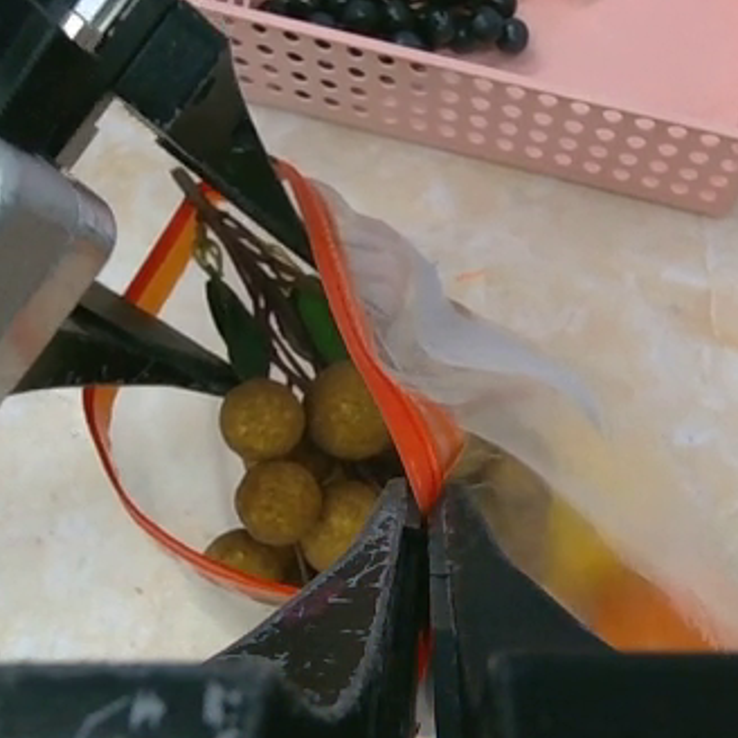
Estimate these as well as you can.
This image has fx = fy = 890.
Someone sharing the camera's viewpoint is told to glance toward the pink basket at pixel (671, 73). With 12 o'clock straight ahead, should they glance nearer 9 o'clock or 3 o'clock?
3 o'clock

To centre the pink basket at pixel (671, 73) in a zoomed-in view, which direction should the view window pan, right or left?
right

